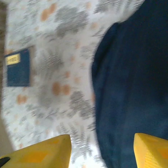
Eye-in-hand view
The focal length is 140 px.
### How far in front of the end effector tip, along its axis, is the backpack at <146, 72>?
6.0cm

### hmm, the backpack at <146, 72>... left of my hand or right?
right

